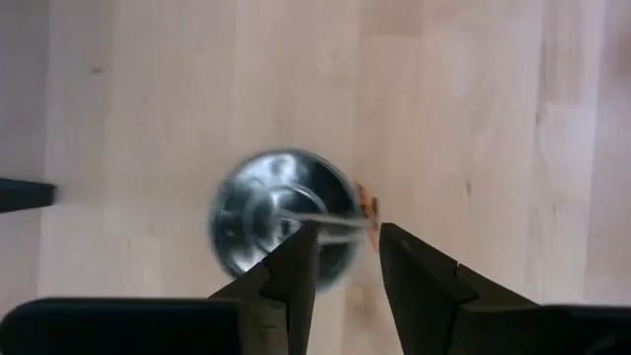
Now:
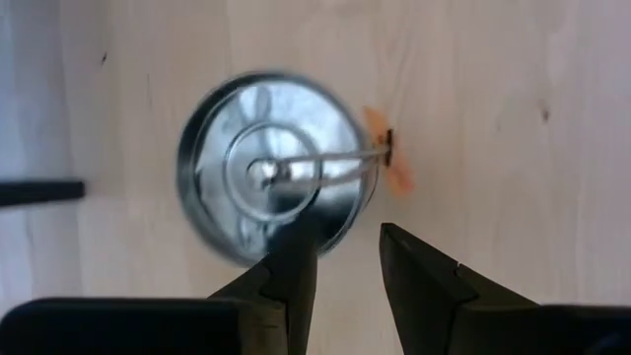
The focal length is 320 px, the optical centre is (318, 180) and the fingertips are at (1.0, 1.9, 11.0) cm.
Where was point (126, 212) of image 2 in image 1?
[99, 221]
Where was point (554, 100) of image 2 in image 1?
[475, 177]
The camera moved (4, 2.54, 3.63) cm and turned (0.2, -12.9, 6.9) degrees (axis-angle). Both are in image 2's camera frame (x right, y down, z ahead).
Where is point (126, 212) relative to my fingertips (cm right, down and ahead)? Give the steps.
Match in image 1: (99, 221)
Lens distortion: small
With the camera's turn undone = (99, 221) rotated by (-0.2, 12.9, -6.9) degrees = (197, 237)
Parallax in x = 197 - 126 = 71 px
Pixels from centre = 197 - 318 = -121 px
Depth = (focal length * move right - pixels from centre * move ahead) / parallax = (320 * 4 - (-121) * 3.63) / 71 = (1280 - (-439.23)) / 71 = 1719.23 / 71 = 24.2 cm
Right of the camera = (x - centre x) * depth / focal length = (126 - 318) * 24.2 / 320 = -14.5 cm
Down from the camera = (y - centre y) * depth / focal length = (212 - 180) * 24.2 / 320 = 2.4 cm
From the fingertips = (right, down, depth) - fingertips = (-14.5, 2.4, 24.2) - (1.0, 1.9, 11.0) = (-15.5, 0.5, 13.2) cm
Between the fingers? no
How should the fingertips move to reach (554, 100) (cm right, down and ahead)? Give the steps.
Match in image 1: (475, 177)
Lens distortion: small
With the camera's turn undone = (475, 177) rotated by (-0.2, 12.9, -6.9) degrees = (575, 151)
Parallax in y = 151 - 100 = 51 px
Pixels from centre = 151 - 180 = -29 px
Depth = (focal length * move down - pixels from centre * move ahead) / parallax = (320 * 2.54 - (-29) * 3.63) / 51 = (812.8 - (-105.27)) / 51 = 918.07 / 51 = 18.0 cm
Right of the camera ~ 13.5 cm
Down from the camera ~ -4.6 cm
From the fingertips = (right, down, depth) - fingertips = (13.5, -4.6, 18.0) - (1.0, 1.9, 11.0) = (12.5, -6.5, 7.0) cm
Between the fingers? no
